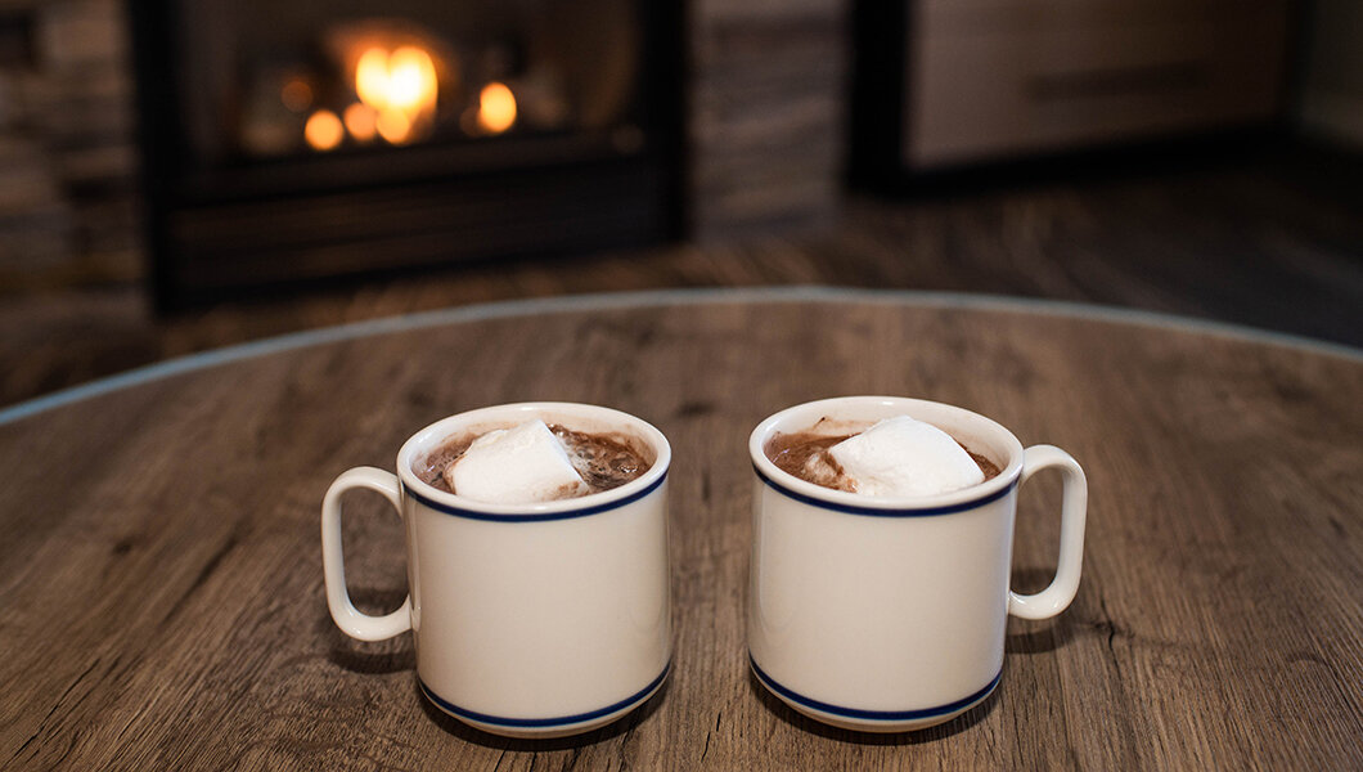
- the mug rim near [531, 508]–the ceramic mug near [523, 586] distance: 1.0 inches
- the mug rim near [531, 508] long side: 3.2 inches
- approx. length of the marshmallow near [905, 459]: 1.8 inches
